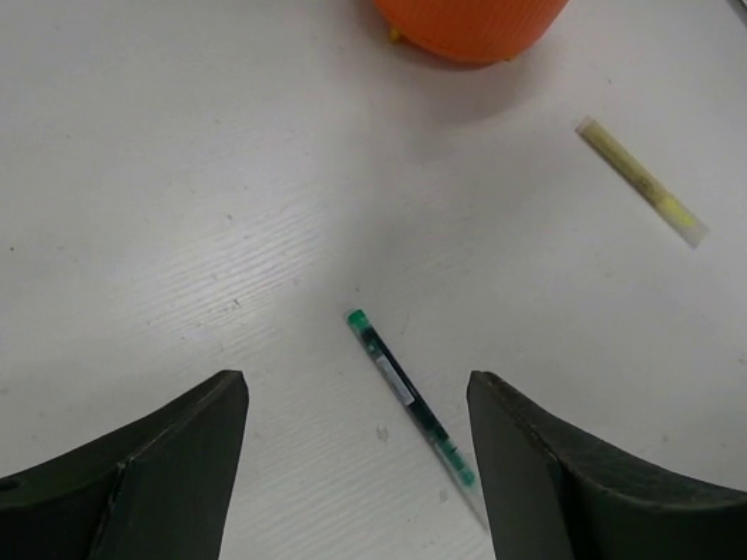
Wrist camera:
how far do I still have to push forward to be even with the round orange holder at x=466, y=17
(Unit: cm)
roughly 27.0 cm
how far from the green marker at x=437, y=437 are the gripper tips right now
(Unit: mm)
roughly 158 mm
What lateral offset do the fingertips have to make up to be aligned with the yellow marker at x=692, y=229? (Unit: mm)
232 mm to the right
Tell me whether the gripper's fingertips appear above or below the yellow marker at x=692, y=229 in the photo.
below
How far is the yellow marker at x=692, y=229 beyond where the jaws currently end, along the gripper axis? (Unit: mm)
roughly 217 mm
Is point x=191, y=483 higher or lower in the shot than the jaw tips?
lower
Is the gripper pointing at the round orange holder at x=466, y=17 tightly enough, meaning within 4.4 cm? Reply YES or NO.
NO
